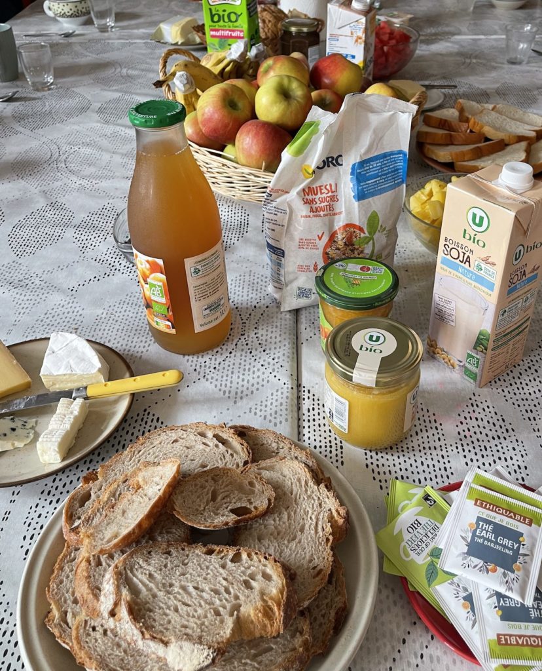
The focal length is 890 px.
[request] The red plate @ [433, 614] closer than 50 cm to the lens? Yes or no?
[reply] No.
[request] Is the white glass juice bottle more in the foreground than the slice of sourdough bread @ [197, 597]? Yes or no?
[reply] No.
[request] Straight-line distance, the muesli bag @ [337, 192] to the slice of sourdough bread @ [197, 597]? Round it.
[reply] I get 45 cm.
